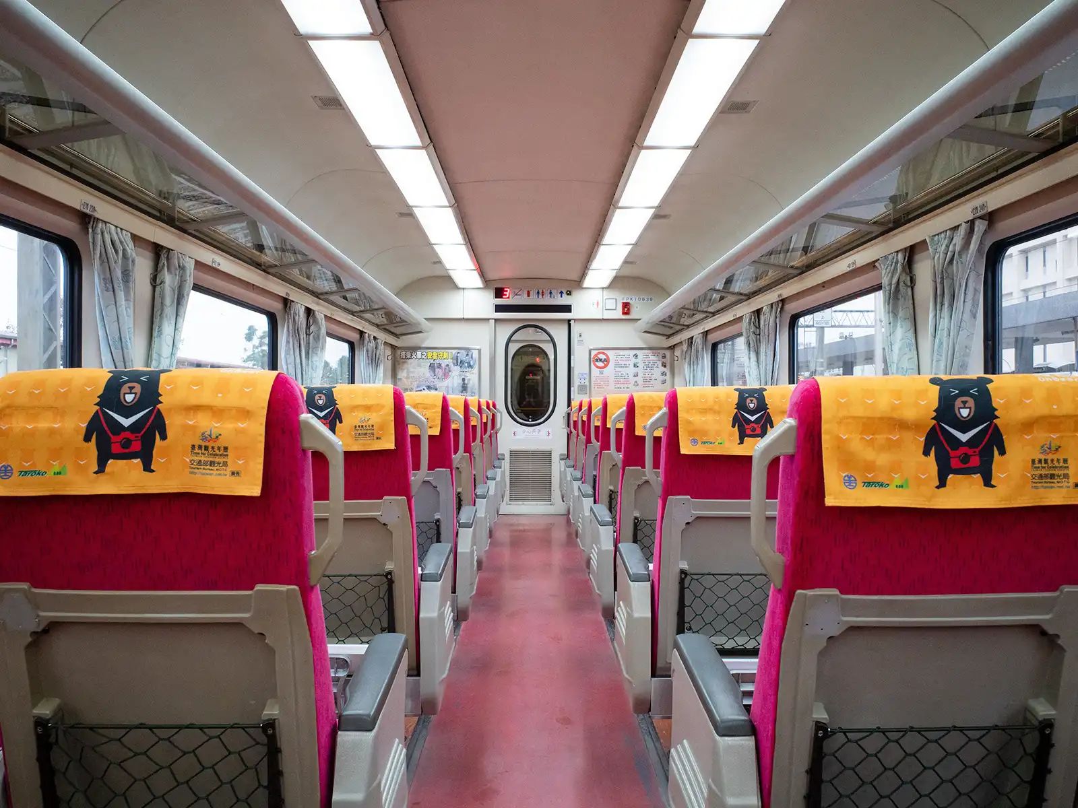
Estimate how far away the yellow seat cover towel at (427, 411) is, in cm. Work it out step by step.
Edge pixels: (428, 391), (428, 435)
Actual size ~ 21.9 cm
Size in pixels = 435 - 391 = 44 px
Focal length ~ 570 px
Depth = focal length * actual size / size in pixels = 570 * 21.9 / 44 = 283.7 cm
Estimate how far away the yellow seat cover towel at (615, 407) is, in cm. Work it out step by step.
Edge pixels: (609, 394), (608, 427)
Actual size ~ 25.1 cm
Size in pixels = sqrt((609 - 608)**2 + (427 - 394)**2) = 33 px
Depth = focal length * actual size / size in pixels = 570 * 25.1 / 33 = 433.5 cm
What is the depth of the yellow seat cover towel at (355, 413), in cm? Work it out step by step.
Edge pixels: (307, 409), (394, 409)
Actual size ~ 29.4 cm
Size in pixels = 394 - 307 = 87 px
Depth = focal length * actual size / size in pixels = 570 * 29.4 / 87 = 192.6 cm
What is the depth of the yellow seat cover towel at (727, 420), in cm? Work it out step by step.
Edge pixels: (678, 416), (786, 415)
Actual size ~ 37.0 cm
Size in pixels = sqrt((786 - 678)**2 + (416 - 415)**2) = 108 px
Depth = focal length * actual size / size in pixels = 570 * 37.0 / 108 = 195.3 cm
